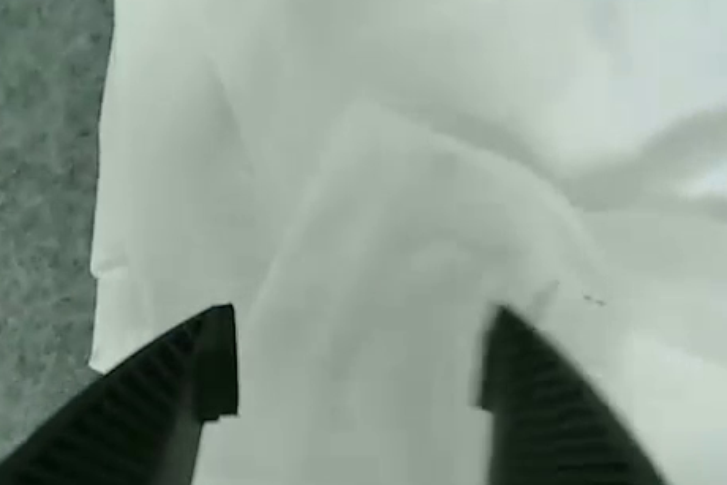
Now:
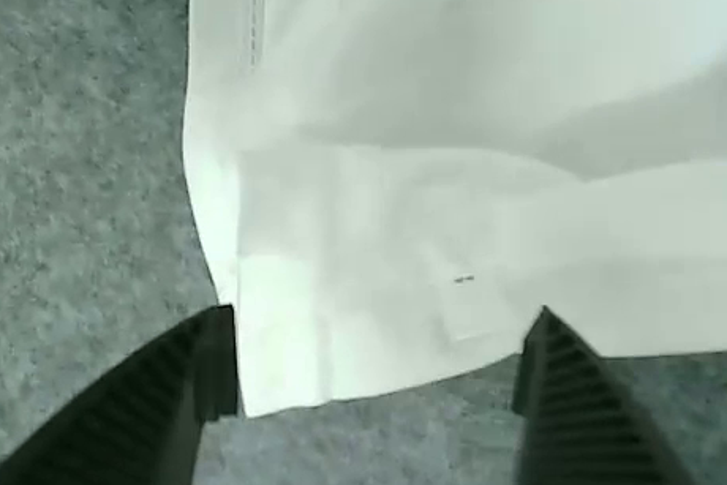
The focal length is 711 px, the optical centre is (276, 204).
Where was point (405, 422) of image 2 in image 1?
out of view
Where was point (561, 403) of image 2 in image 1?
on the gripper
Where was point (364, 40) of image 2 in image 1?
out of view
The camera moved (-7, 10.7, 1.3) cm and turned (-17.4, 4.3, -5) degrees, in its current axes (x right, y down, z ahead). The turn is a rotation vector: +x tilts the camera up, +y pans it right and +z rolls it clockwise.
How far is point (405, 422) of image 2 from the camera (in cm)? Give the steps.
Same point in image 1: out of view, so can't triangulate
Depth ~ 19.2 cm
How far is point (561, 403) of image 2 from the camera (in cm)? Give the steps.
Same point in image 1: it moves with the camera, so can't triangulate
Depth ~ 10.1 cm
